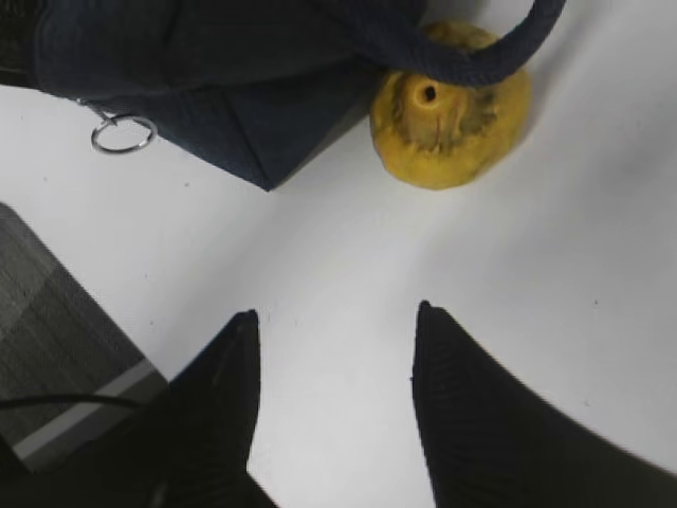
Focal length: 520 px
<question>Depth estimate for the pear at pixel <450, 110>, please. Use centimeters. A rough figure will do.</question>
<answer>20 cm</answer>
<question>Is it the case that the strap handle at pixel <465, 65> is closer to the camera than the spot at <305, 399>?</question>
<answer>yes</answer>
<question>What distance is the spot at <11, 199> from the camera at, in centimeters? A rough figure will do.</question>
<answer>35 cm</answer>
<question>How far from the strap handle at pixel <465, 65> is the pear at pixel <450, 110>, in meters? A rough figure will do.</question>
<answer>0.04 m</answer>
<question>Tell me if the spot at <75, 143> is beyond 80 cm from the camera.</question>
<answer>no</answer>
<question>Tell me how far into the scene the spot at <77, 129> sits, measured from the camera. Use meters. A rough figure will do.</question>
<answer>0.34 m</answer>
